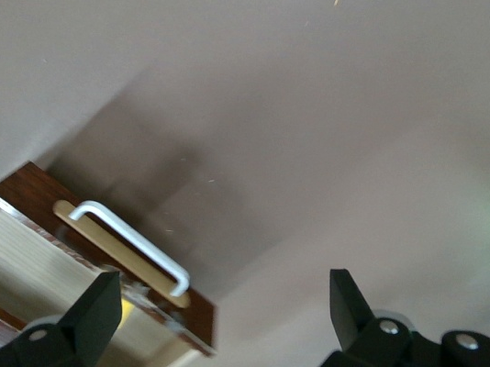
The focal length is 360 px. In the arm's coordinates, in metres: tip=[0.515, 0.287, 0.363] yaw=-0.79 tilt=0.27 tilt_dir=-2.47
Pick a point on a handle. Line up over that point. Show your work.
Handle: pixel (93, 206)
Where the gripper would land: (245, 93)
Offset right in the image ≈ -0.172 m
Offset up in the image ≈ -0.094 m
Image right, in the arm's axes = (cos(yaw), sin(yaw)) = (cos(-0.79), sin(-0.79)) = (0.704, -0.710)
Image up, in the arm's axes = (-sin(yaw), cos(yaw)) = (0.710, 0.704)
Move = offset right * image right + offset up * image up = -0.172 * (0.704, -0.710) + (-0.094) * (0.710, 0.704) = (-0.188, 0.056) m
New position = tip + move = (0.515, 0.287) + (-0.188, 0.056) = (0.327, 0.343) m
Length of the move = sqrt((-0.188)^2 + 0.056^2) = 0.196 m
Lined up already (within 0.02 m)? 0.196 >= 0.02, so no
